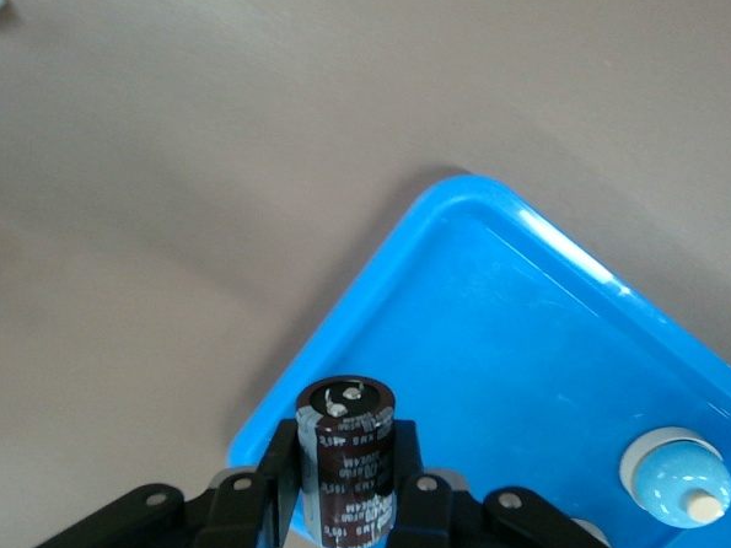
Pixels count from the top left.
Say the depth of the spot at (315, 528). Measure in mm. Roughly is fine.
140 millimeters
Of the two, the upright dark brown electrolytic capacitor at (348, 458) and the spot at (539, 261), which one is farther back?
the spot at (539, 261)
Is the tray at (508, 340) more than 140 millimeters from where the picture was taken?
yes
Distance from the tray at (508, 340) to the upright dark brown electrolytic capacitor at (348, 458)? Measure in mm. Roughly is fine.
204 millimeters
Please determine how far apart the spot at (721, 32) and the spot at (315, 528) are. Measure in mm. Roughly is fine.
326 millimeters
